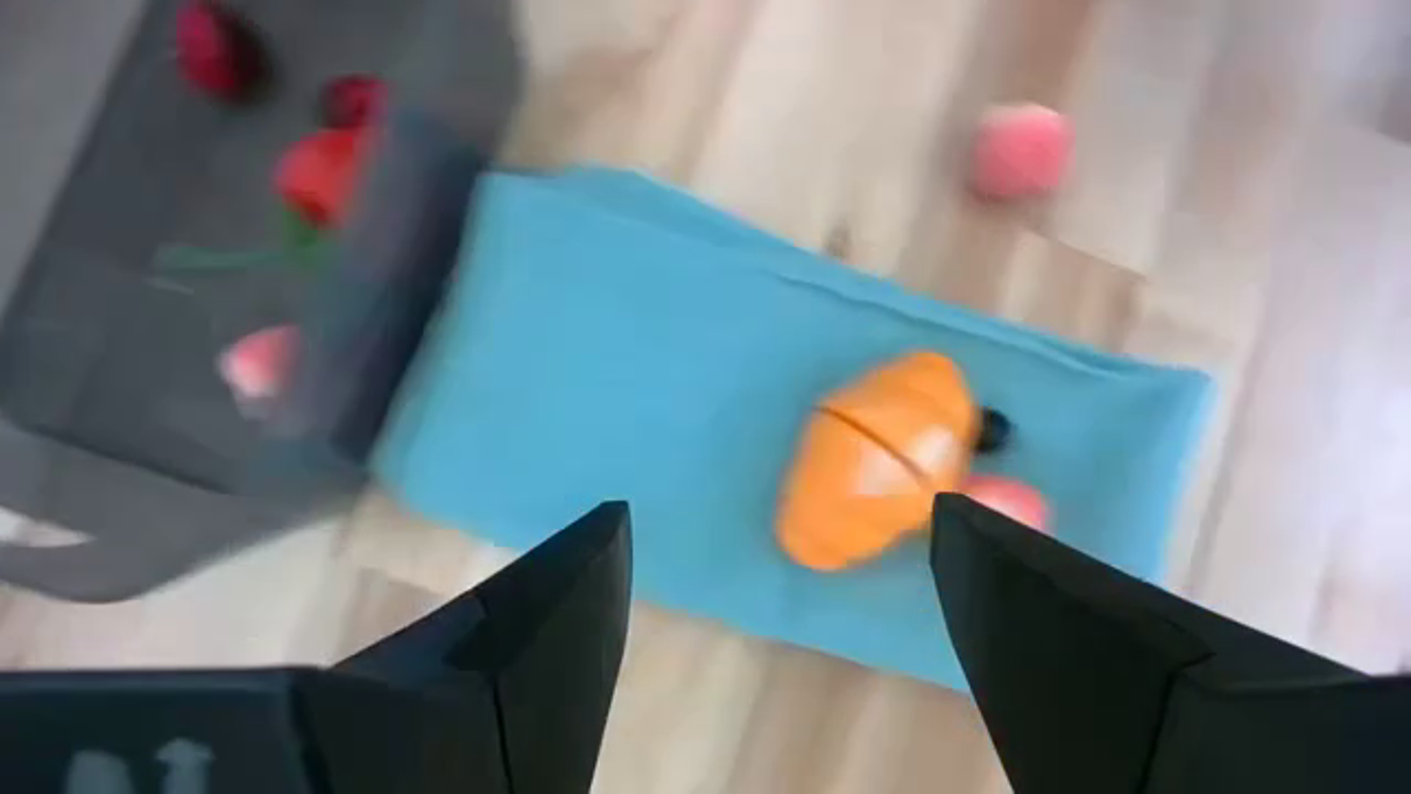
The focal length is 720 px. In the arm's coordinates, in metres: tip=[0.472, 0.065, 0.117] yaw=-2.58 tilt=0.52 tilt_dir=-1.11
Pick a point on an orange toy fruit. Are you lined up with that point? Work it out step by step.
Orange toy fruit: pixel (894, 428)
Going straight down, the gripper lands at: (726, 526)
Error right in the image ≈ 0.043 m
Error up in the image ≈ 0.026 m
Image right, in the arm's axes = (cos(yaw), sin(yaw)) = (cos(-2.58), sin(-2.58)) = (-0.846, -0.533)
Image up, in the arm's axes = (-sin(yaw), cos(yaw)) = (0.533, -0.846)
Move = error right · image right + error up · image up = 0.043 · (-0.846, -0.533) + 0.026 · (0.533, -0.846) = (-0.023, -0.045) m
New position = tip + move = (0.472, 0.065) + (-0.023, -0.045) = (0.449, 0.020) m
Length of the move = √((-0.023)² + (-0.045)²) = 0.051 m
Lined up (within 0.02 m)? 0.051 ≥ 0.02, so no
